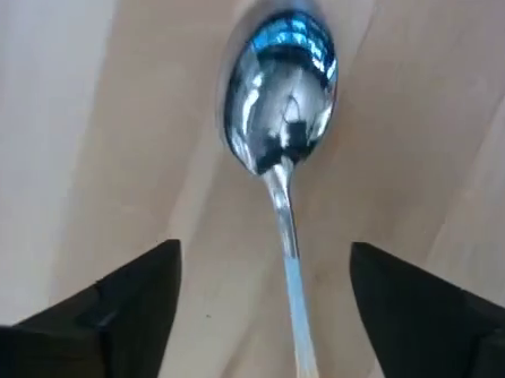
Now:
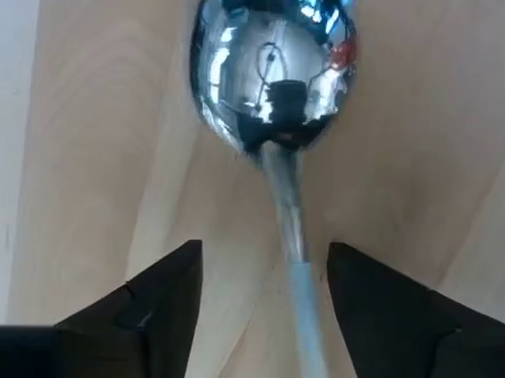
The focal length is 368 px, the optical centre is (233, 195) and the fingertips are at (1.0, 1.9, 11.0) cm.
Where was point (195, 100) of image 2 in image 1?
[226, 131]
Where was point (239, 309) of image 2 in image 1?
[245, 306]
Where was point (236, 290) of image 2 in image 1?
[243, 289]
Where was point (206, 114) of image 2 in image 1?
[235, 143]
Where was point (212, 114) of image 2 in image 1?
[241, 143]
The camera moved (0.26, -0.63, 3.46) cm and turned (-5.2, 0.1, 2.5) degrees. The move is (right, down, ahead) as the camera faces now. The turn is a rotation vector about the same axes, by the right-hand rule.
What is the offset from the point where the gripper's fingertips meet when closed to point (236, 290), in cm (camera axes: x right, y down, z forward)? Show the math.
Match in image 1: (243, 289)
Lens distortion: small
Without the rotation = (243, 289) rotated by (5.2, -0.1, -2.5) degrees = (245, 254)
Shift in y = 254 − 290 = -36 px
Pixels from centre = 254 − 195 = 59 px
Depth = (focal length × move down − pixels from centre × move ahead) / shift = (368 × (-0.63) − 59 × 3.46) / (-36) = (-231.84 − 204.14) / (-36) = -435.98 / (-36) = 12.1 cm
Right of the camera = (x − centre x) × depth / focal length = (236 − 233) × 12.1 / 368 = 0.1 cm
Down from the camera = (y − centre y) × depth / focal length = (290 − 195) × 12.1 / 368 = 3.1 cm
From the fingertips = (right, down, depth) − fingertips = (0.1, 3.1, 12.1) − (1.0, 1.9, 11.0) = (-0.9, 1.2, 1.1) cm
Is that point where the fingertips would close? maybe
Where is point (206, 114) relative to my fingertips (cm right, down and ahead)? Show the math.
Match in image 1: (235, 143)
Lens distortion: too large to triangulate
Estimated depth ≈ 9.3 cm
Right of the camera = (x − centre x) × depth / focal length = (206 − 233) × 9.3 / 368 = -0.7 cm
Down from the camera = (y − centre y) × depth / focal length = (114 − 195) × 9.3 / 368 = -2.0 cm
From the fingertips = (right, down, depth) − fingertips = (-0.7, -2.0, 9.3) − (1.0, 1.9, 11.0) = (-1.7, -3.9, -1.7) cm
Is that point where the fingertips would close? no
